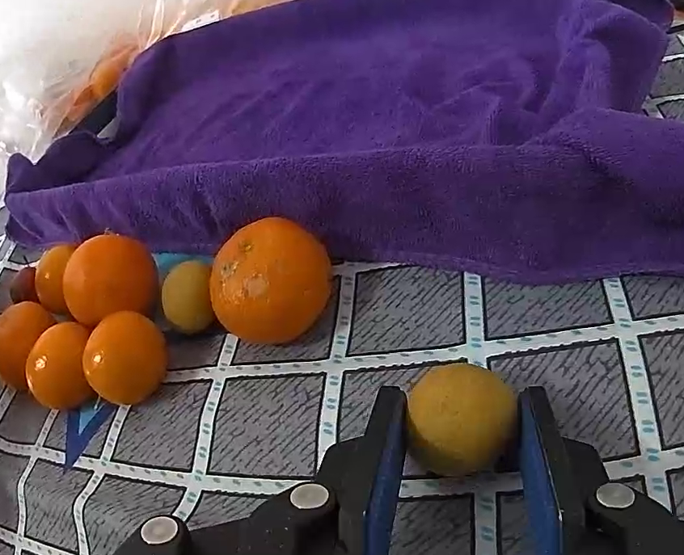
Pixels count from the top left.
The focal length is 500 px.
Query: What's the distance to the purple towel @ column 411, row 113 from the camera position? Tell me briefly.
Result: Roughly 218 millimeters from the viewpoint.
Query: What depth would a depth sensor at the camera report for the spot at pixel column 140, row 223? Answer in a sentence.
Result: It's about 213 millimeters away.
Query: In terms of distance from the camera, does the spot at pixel column 577, row 501 exceed the spot at pixel column 187, row 117?
Result: No.
Query: Tell me the distance from the camera to the spot at pixel column 491, row 388. Tell me briefly.
Result: 104 millimeters or so.
Query: Depth check: is the spot at pixel column 611, row 388 in front of the spot at pixel column 337, row 158 from the camera's point of view?
Result: Yes.
